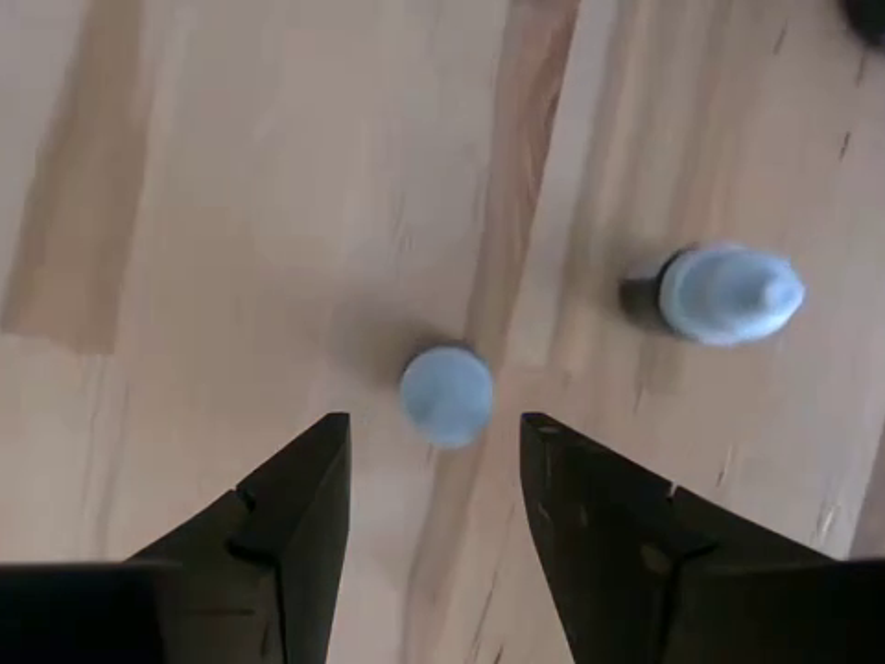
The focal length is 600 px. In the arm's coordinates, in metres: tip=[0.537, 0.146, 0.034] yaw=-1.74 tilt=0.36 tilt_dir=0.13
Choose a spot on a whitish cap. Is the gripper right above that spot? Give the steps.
Whitish cap: pixel (447, 395)
Where the gripper would land: (439, 436)
Error right in the picture ~ 0.002 m
Error up in the picture ~ 0.008 m
Picture right, in the arm's axes = (cos(yaw), sin(yaw)) = (cos(-1.74), sin(-1.74)) = (-0.168, -0.986)
Picture up, in the arm's axes = (-sin(yaw), cos(yaw)) = (0.986, -0.168)
Move = error right * picture right + error up * picture up = 0.002 * (-0.168, -0.986) + 0.008 * (0.986, -0.168) = (0.008, -0.003) m
Goal = tip + move = (0.537, 0.146) + (0.008, -0.003) = (0.545, 0.143) m
Length of the move = sqrt(0.008**2 + (-0.003)**2) = 0.009 m
Lined up (within 0.02 m)? 0.009 < 0.02, so yes
